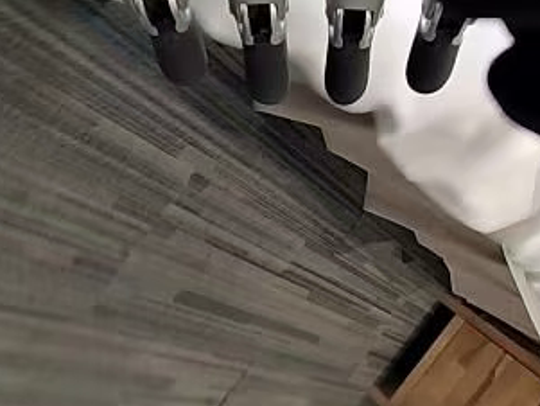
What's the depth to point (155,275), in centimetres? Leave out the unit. 87.7
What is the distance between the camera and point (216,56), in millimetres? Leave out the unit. 738
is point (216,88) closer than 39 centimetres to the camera No.
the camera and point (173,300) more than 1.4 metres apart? No.
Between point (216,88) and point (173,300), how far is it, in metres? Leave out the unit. 0.362
